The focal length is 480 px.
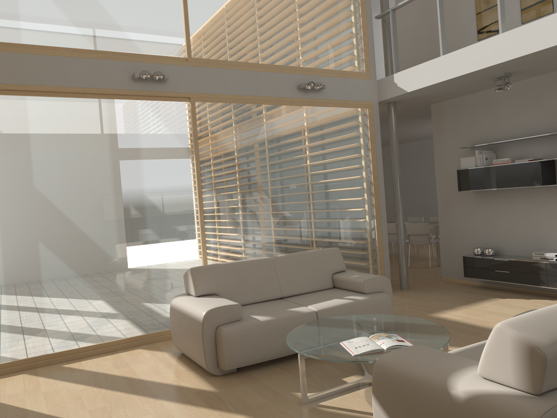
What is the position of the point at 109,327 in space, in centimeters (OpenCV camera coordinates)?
(-174, 122, 497)

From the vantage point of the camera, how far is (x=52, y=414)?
3.49 meters

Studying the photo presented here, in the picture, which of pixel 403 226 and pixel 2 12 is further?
pixel 403 226

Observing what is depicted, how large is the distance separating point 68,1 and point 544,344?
505cm

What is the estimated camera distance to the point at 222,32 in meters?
5.64

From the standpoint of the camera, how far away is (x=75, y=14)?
4.87 m

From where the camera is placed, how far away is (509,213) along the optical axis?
638 centimetres

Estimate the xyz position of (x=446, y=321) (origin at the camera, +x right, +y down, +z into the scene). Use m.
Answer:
(1.78, 1.20, 5.12)

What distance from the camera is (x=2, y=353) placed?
4489 millimetres

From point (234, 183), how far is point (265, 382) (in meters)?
2.55

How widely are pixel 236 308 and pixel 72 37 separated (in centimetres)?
318

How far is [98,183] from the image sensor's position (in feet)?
16.2

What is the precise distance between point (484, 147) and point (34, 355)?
19.6ft

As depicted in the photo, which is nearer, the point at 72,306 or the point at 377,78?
the point at 72,306

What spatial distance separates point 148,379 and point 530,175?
4.82 metres

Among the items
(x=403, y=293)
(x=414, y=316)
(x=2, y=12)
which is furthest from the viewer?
(x=403, y=293)

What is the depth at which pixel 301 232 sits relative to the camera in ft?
20.1

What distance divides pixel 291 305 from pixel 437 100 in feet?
13.7

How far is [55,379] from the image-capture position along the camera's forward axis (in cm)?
424

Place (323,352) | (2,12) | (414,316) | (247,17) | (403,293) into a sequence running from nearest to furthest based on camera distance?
1. (323,352)
2. (2,12)
3. (414,316)
4. (247,17)
5. (403,293)

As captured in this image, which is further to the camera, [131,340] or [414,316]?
[414,316]

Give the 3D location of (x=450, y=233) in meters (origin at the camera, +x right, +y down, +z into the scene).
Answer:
(2.58, 0.37, 7.25)

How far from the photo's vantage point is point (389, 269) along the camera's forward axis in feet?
22.4
